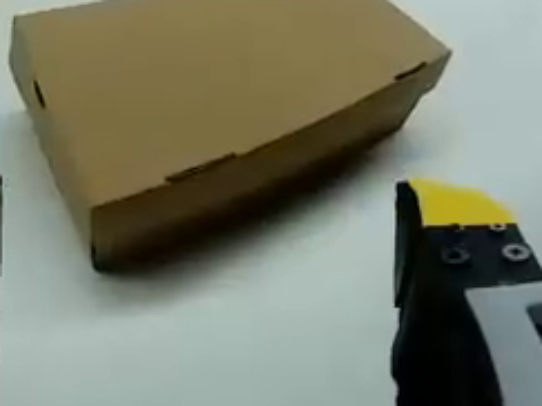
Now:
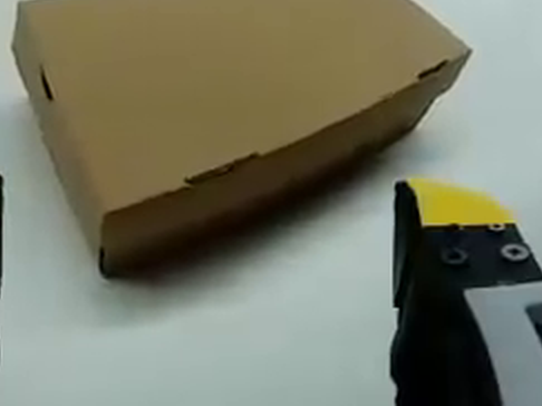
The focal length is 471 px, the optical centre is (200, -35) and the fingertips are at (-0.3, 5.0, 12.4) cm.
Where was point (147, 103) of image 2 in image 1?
[131, 108]
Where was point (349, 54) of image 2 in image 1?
[328, 58]
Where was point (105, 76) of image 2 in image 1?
[97, 85]
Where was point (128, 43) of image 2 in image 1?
[114, 53]
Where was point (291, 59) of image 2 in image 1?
[271, 64]
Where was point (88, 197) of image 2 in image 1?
[78, 195]
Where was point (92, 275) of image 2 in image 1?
[86, 269]
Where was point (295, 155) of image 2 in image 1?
[275, 154]
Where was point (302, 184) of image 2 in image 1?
[286, 181]
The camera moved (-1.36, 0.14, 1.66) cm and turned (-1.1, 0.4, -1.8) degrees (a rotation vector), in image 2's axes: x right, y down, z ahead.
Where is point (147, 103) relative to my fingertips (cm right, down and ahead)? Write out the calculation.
Match in image 1: (131, 108)
Lens distortion: small
Corrected for the turn = (131, 108) rotated by (1.1, -0.4, 1.8) degrees = (124, 96)
Parallax in x = 124 - 147 = -23 px
Pixels from centre = 124 - 200 = -76 px
Depth = (focal length · move right - pixels from centre · move ahead) / parallax = (471 · (-1.36) - (-76) · 1.66) / (-23) = (-640.56 - (-126.16)) / (-23) = -514.4 / (-23) = 22.4 cm
Right of the camera ≈ -2.6 cm
Down from the camera ≈ 6.8 cm
From the fingertips = (right, down, depth) - fingertips = (-2.6, 6.8, 22.4) - (-0.3, 5.0, 12.4) = (-2.3, 1.8, 10.0) cm
Between the fingers? no
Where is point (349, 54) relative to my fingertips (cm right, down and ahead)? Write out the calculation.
Match in image 1: (328, 58)
Lens distortion: small
Corrected for the turn = (328, 58) rotated by (1.1, -0.4, 1.8) degrees = (321, 52)
Parallax in x = 321 - 349 = -28 px
Pixels from centre = 321 - 200 = 121 px
Depth = (focal length · move right - pixels from centre · move ahead) / parallax = (471 · (-1.36) - 121 · 1.66) / (-28) = (-640.56 - 200.86) / (-28) = -841.42 / (-28) = 30.1 cm
Right of the camera ≈ 10.0 cm
Down from the camera ≈ 6.0 cm
From the fingertips = (right, down, depth) - fingertips = (10.0, 6.0, 30.1) - (-0.3, 5.0, 12.4) = (10.3, 1.0, 17.7) cm
Between the fingers? no
